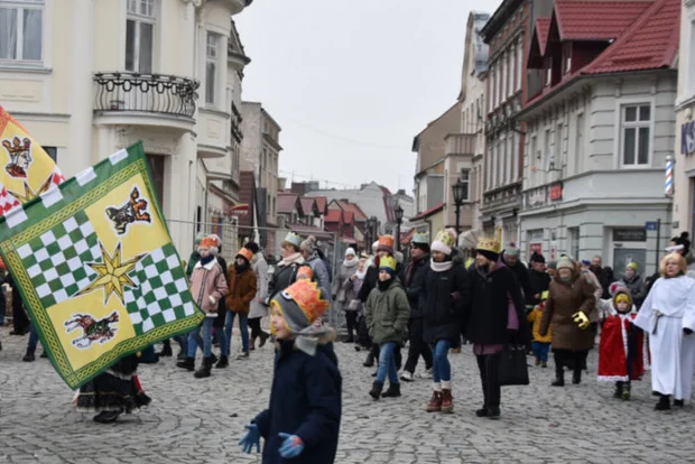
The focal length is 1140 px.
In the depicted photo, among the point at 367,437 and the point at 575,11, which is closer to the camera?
the point at 367,437

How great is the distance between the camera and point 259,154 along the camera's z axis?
71322 mm

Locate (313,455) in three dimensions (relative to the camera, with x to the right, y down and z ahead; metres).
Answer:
(-0.16, 1.05, 5.29)

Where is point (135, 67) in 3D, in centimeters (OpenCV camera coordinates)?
(-513, -397, 2730)

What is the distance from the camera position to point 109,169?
372 inches

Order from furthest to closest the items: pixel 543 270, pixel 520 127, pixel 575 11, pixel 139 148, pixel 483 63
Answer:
pixel 483 63 → pixel 520 127 → pixel 575 11 → pixel 543 270 → pixel 139 148

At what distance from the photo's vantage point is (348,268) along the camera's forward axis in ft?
74.3

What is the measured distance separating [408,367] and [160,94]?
46.6ft

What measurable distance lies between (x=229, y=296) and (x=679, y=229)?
49.0ft

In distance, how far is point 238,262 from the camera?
16.2 metres

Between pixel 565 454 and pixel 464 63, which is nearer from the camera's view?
pixel 565 454

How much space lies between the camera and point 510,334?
12792 mm

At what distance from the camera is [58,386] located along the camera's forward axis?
12.8 metres

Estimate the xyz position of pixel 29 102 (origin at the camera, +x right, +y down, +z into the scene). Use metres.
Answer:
(-7.39, -3.03, 26.09)

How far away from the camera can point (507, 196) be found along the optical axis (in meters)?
47.3

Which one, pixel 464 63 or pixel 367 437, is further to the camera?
pixel 464 63

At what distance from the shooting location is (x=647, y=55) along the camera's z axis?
32860mm

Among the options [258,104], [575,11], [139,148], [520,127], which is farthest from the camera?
[258,104]

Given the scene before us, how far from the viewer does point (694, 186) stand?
88.4ft

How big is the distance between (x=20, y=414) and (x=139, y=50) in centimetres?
1800

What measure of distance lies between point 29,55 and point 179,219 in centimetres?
529

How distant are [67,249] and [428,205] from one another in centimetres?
6862

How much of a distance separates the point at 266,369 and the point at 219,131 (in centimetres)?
1649
